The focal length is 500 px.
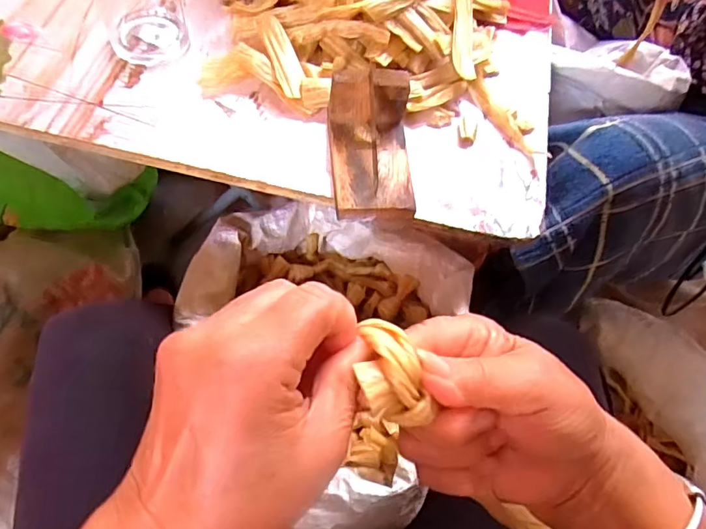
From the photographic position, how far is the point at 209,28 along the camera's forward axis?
0.471 m

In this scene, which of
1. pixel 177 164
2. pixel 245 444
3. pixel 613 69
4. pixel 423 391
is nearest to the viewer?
pixel 245 444

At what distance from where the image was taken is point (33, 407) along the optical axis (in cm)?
34.6

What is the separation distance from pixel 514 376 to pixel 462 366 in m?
0.022

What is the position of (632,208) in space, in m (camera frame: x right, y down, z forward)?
(0.260, -0.052, 0.469)

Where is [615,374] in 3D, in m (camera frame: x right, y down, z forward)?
(0.326, 0.136, 0.626)

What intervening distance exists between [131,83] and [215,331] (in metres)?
0.354

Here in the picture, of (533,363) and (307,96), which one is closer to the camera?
(533,363)

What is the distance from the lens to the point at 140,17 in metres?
0.456

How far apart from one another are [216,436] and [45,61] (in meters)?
0.421

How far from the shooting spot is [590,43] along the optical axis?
2.596 feet

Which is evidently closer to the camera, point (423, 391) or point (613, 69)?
point (423, 391)

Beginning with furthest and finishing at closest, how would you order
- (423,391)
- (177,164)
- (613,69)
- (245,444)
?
(613,69)
(177,164)
(423,391)
(245,444)

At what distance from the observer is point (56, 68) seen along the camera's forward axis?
1.420ft

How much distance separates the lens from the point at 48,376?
1.164 ft

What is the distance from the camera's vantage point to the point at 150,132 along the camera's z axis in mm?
413

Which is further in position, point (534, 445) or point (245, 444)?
point (534, 445)

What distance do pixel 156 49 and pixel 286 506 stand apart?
1.392 feet

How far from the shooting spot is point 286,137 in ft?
1.403

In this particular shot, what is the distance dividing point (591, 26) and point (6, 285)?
0.912 meters

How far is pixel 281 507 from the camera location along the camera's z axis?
6.65 inches

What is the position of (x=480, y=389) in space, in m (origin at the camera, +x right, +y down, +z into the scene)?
(0.053, 0.051, 0.208)

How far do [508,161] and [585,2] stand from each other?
20.82 inches
